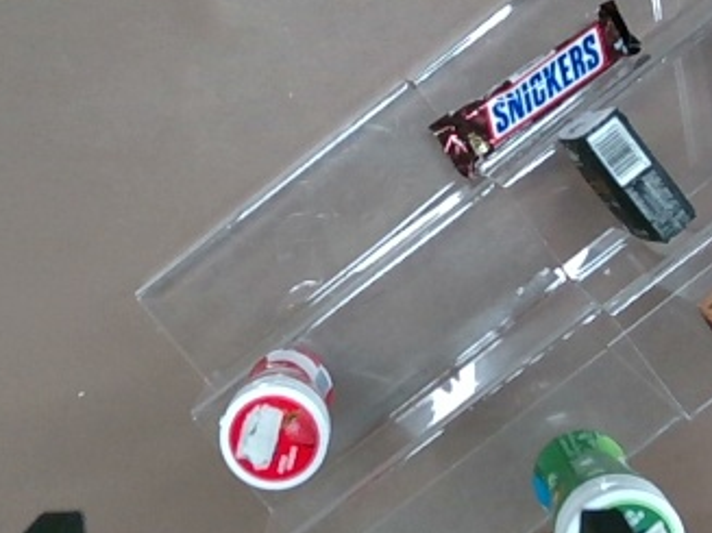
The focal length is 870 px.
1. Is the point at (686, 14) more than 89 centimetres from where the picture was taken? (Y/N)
N
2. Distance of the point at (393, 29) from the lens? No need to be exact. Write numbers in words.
Fifty-seven centimetres
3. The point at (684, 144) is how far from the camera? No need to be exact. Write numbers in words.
Fifty-seven centimetres
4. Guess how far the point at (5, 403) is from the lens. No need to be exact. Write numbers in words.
Sixty-one centimetres
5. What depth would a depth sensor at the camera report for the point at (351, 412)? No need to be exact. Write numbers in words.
Sixty centimetres
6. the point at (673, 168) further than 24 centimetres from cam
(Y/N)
Y
